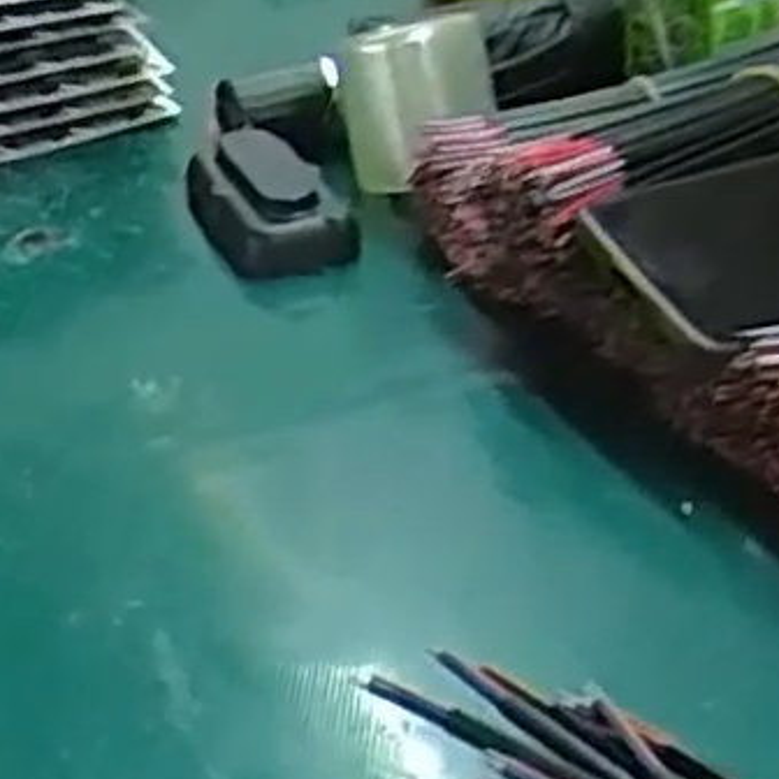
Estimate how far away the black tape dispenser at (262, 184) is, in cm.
63.8
